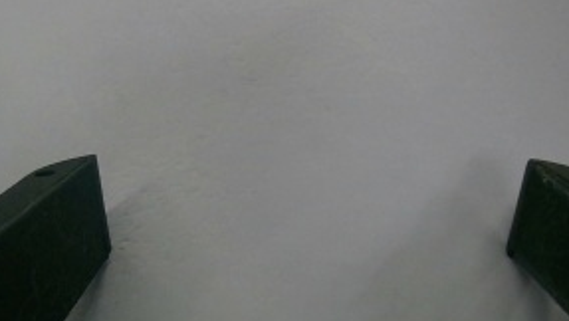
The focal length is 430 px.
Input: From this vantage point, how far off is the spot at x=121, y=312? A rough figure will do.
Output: about 91 millimeters
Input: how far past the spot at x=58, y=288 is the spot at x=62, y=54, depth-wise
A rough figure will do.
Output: about 51 millimeters
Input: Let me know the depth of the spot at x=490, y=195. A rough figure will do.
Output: about 106 millimeters
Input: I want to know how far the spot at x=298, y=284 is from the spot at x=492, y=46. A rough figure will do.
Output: about 91 millimeters
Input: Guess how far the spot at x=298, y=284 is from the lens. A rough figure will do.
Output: about 94 millimeters
